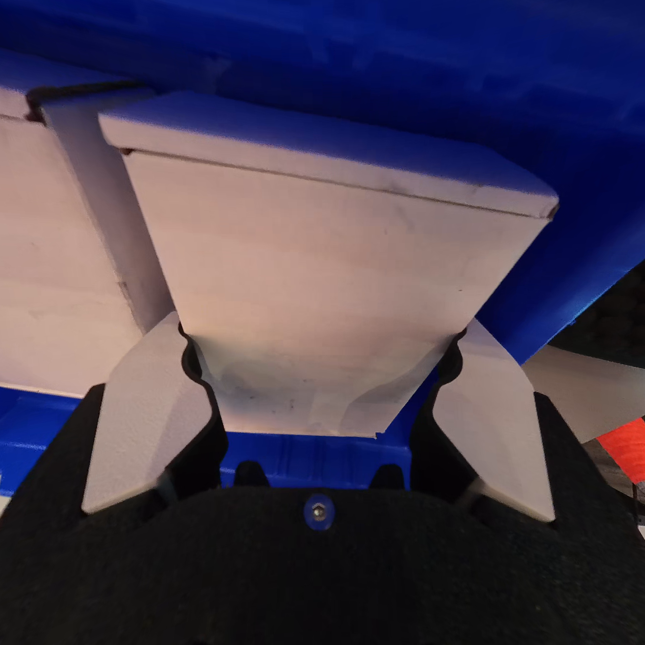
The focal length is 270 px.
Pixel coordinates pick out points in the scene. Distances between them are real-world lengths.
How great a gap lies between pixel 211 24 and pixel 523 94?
94 mm

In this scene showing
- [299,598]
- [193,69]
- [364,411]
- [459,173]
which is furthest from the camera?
[364,411]

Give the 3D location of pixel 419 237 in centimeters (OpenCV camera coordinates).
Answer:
(2.6, -2.3, 7.3)

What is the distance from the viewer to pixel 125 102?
0.284 feet

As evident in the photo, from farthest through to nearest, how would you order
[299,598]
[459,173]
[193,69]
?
[193,69] → [459,173] → [299,598]

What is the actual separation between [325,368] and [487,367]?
59 mm

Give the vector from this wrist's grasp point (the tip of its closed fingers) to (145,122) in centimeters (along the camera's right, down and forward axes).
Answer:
(-3.5, -3.3, -8.8)

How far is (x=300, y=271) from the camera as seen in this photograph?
8.2 centimetres

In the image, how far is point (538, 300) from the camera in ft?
0.341

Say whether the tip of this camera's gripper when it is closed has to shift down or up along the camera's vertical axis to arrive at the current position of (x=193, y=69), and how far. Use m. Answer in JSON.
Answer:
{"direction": "up", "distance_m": 0.077}

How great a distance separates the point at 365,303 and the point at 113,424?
3.05 inches

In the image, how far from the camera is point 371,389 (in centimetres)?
12.7

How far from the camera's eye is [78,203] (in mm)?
79

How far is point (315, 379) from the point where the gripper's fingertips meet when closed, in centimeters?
4.1

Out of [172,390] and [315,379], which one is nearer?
[172,390]

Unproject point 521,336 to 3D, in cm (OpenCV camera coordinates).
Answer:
(8.3, 0.6, 11.3)

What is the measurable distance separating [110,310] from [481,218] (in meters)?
0.135

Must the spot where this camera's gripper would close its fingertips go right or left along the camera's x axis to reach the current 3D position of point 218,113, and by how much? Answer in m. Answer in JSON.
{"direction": "left", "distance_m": 0.026}

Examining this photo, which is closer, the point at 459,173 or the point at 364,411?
the point at 459,173

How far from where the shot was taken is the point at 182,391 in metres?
0.078

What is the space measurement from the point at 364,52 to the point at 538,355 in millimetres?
206

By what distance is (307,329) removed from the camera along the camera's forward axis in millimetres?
99

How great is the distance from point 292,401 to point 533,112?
0.142 metres

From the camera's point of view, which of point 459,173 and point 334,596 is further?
point 459,173

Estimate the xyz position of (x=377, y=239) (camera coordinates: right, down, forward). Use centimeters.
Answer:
(1.5, -2.3, 7.4)

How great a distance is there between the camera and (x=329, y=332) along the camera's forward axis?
0.100 m

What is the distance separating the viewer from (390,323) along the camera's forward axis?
0.317ft
